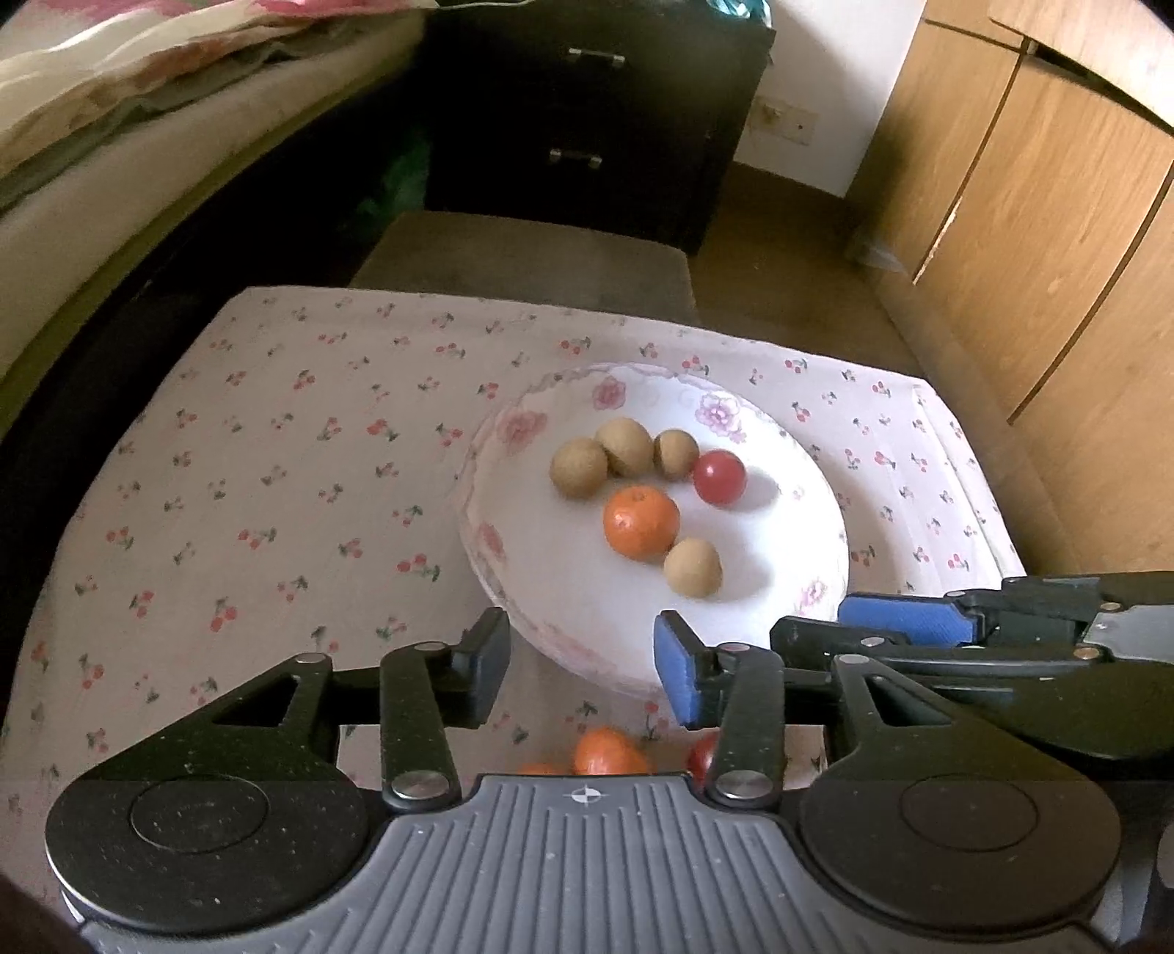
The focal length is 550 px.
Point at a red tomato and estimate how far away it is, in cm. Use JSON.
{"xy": [720, 478], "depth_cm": 26.3}
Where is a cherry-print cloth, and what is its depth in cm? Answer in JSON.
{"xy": [292, 478], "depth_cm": 24.7}
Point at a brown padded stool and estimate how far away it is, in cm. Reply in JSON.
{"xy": [527, 257], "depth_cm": 42.4}
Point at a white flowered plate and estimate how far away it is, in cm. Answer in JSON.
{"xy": [500, 564], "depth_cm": 21.7}
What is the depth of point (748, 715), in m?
0.077
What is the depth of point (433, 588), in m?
0.230
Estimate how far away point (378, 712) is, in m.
0.091
